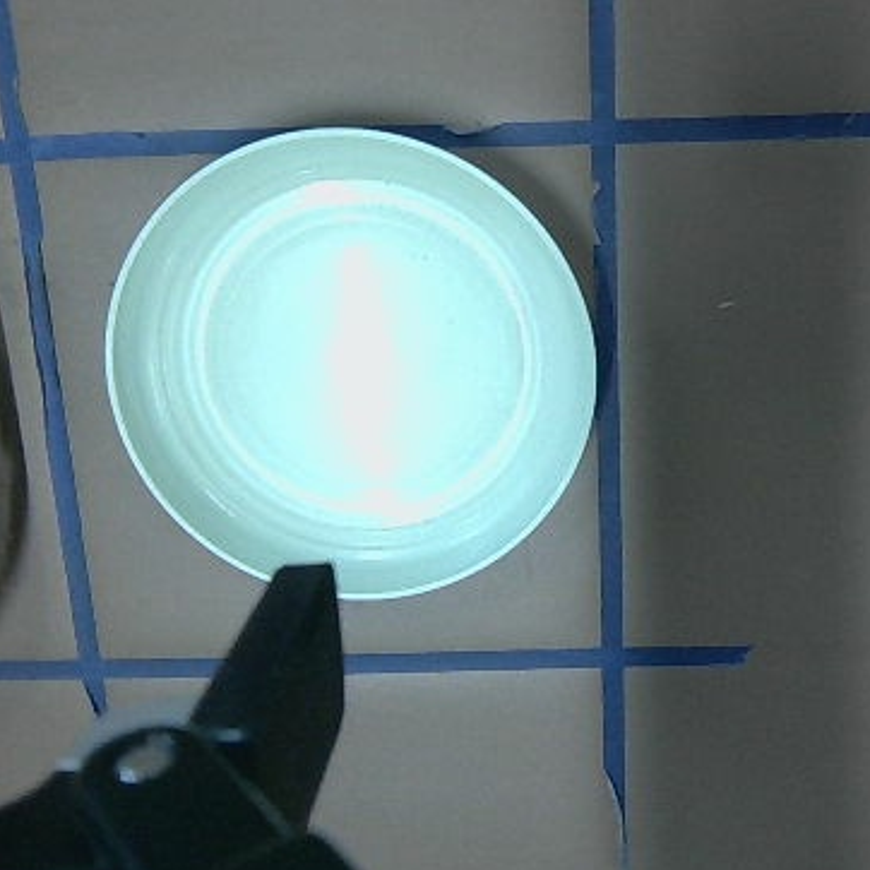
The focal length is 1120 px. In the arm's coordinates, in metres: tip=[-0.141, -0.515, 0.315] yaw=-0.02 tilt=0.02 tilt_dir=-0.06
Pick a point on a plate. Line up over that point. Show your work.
Plate: pixel (352, 349)
Where the gripper would land: (625, 259)
Error right in the picture ≈ -0.114 m
Error up in the picture ≈ -0.035 m
Picture right, in the arm's axes = (cos(yaw), sin(yaw)) = (cos(-0.02), sin(-0.02)) = (1.000, -0.020)
Picture up, in the arm's axes = (-sin(yaw), cos(yaw)) = (0.020, 1.000)
Move = error right × picture right + error up × picture up = -0.114 × (1.000, -0.020) + (-0.035) × (0.020, 1.000) = (-0.115, -0.033) m
Target = tip + move = (-0.141, -0.515) + (-0.115, -0.033) = (-0.256, -0.548) m
Length of the move = √((-0.115)² + (-0.033)²) = 0.120 m
Lined up to begin with (within 0.02 m)? 0.120 ≥ 0.02, so no
